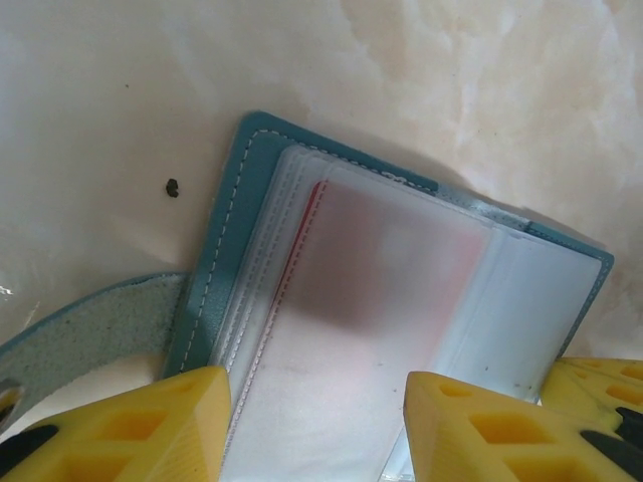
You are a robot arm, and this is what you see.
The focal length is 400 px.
Operator: In the actual world, point column 83, row 403 is how far from point column 148, row 427 (cm)? Digits only.
Robot: 3.4
Operator: distance from camera to point column 399, row 160 (cm)? Digits only.
Robot: 10.9
Operator: how far is it point column 391, row 293 to point column 173, row 348
Answer in cm. Digits only.
Robot: 6.0
Operator: Please tell me the depth of point column 173, row 348 as seen from the camera. Answer in cm. Digits only.
Robot: 9.7
Operator: Of point column 394, row 57 and point column 148, row 427, which lies nearer to the camera?
Robot: point column 148, row 427
